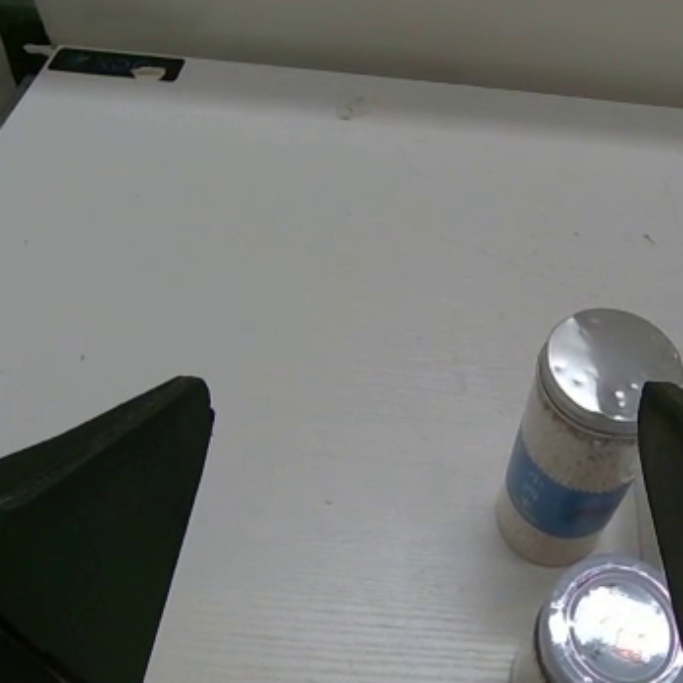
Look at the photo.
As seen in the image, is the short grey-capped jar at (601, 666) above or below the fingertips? below
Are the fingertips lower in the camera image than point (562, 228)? yes
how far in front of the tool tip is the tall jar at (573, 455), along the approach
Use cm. 7.7
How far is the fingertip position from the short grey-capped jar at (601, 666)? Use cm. 19.5
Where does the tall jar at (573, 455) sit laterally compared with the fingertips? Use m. right: 0.058
